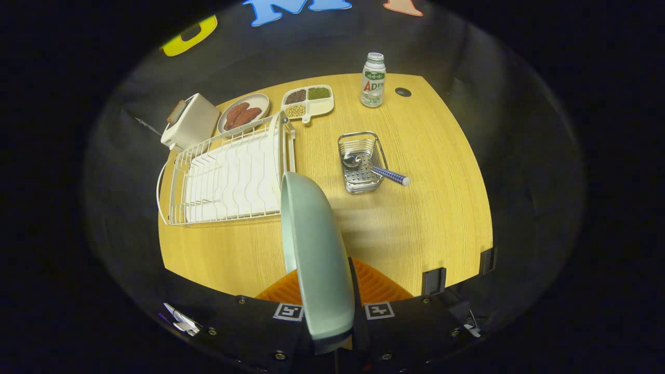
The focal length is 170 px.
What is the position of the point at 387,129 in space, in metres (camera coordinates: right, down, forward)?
(0.128, -0.188, 0.392)

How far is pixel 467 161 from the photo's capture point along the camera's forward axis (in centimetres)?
34.4

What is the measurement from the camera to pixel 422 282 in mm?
268

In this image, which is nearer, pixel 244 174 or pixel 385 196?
pixel 385 196

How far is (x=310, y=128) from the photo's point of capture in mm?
412

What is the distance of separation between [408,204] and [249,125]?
41.9 cm

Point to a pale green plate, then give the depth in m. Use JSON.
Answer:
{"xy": [314, 244], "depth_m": 0.081}

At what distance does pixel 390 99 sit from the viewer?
424 mm

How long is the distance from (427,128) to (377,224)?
1.063 feet

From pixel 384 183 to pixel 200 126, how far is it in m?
0.589

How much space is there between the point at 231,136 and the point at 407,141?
0.487 m

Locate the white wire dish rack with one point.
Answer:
[229, 174]

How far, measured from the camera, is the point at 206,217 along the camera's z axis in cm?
35.3

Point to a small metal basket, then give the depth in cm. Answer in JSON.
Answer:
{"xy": [361, 162], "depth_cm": 35.5}

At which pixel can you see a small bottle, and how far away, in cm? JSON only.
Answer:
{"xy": [372, 80], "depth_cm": 30.3}

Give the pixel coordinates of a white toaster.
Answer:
(189, 120)

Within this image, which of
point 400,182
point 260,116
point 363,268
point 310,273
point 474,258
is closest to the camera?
point 310,273

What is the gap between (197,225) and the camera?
14.37 inches

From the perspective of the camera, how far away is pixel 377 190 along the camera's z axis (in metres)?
0.346

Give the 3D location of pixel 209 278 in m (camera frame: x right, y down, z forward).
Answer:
(-0.355, 0.268, 0.312)

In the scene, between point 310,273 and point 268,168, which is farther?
point 268,168

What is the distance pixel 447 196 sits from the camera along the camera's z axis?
32.5 cm

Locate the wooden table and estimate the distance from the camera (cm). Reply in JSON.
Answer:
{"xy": [431, 208], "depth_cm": 32.1}
